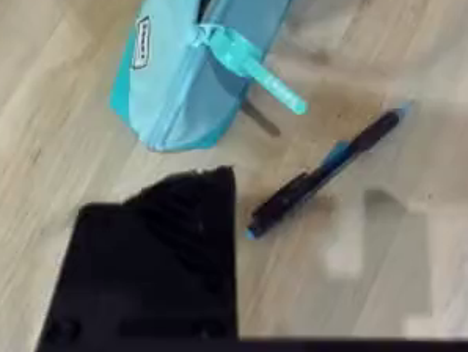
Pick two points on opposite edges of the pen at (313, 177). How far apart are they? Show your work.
Physical size ≈ 13.2 cm
Edges: (249, 230), (398, 108)
Apparent size = √((398 − 249)² + (230 − 108)²) = 193 px
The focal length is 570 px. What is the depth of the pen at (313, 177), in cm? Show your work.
Depth = focal length × physical size / apparent size = 570 × 13.2 / 193 = 39.0 cm
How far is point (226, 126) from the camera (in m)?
0.382
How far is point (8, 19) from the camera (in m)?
0.403
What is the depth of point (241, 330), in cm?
37.4
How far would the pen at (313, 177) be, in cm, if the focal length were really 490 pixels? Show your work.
Depth = focal length × physical size / apparent size = 490 × 13.2 / 193 = 33.5 cm
